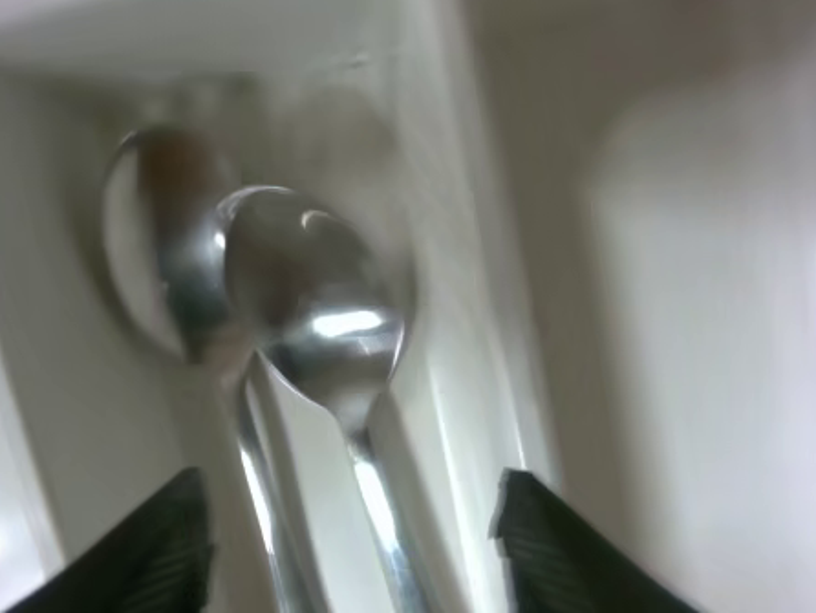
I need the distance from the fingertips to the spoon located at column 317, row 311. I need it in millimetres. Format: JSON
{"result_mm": 62}
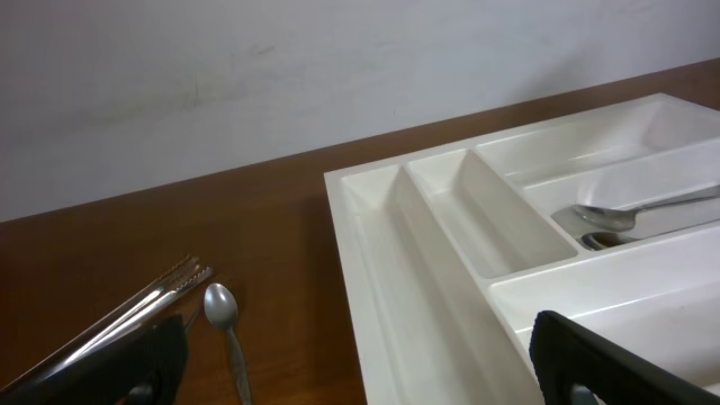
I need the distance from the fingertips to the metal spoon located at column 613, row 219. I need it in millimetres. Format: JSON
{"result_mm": 351}
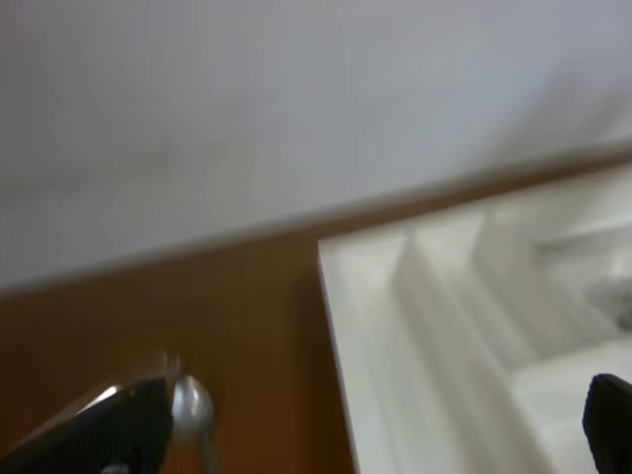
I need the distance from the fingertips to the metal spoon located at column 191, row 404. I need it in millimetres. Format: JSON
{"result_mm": 276}
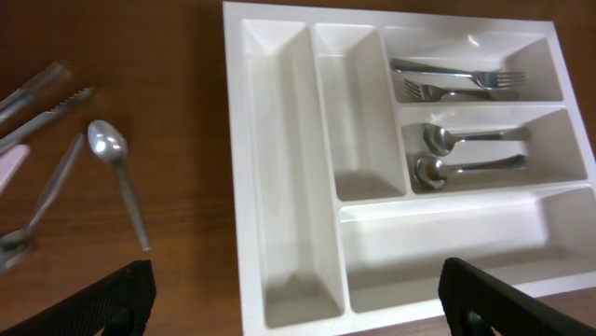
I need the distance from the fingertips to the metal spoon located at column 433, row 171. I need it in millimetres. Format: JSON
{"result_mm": 314}
